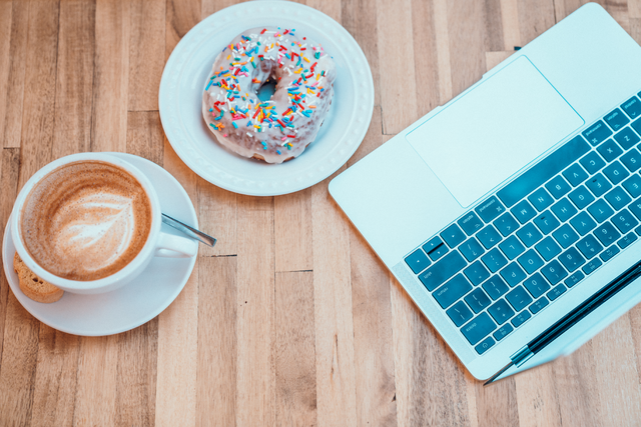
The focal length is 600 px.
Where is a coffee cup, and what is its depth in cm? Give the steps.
Pixel: (92, 223)
Edges: (12, 211), (196, 243)
Span in pixels = sqrt((196 - 12)^2 + (243 - 211)^2) = 187 px
Real span: about 14.1 cm
Depth = focal length * real span / span in pixels = 600 * 14.1 / 187 = 45.2 cm
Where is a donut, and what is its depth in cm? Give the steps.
Pixel: (285, 104)
Edges: (231, 150), (306, 38)
Span in pixels = sqrt((306 - 231)^2 + (150 - 38)^2) = 135 px
Real span: about 11.7 cm
Depth = focal length * real span / span in pixels = 600 * 11.7 / 135 = 52.0 cm
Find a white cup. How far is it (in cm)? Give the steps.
Pixel: (136, 263)
Edges: (12, 213), (196, 251)
Span in pixels = sqrt((196 - 12)^2 + (251 - 213)^2) = 188 px
Real span: about 14.0 cm
Depth = focal length * real span / span in pixels = 600 * 14.0 / 188 = 44.7 cm
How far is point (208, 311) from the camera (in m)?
0.532
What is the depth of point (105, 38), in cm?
56.5
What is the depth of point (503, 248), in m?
0.524
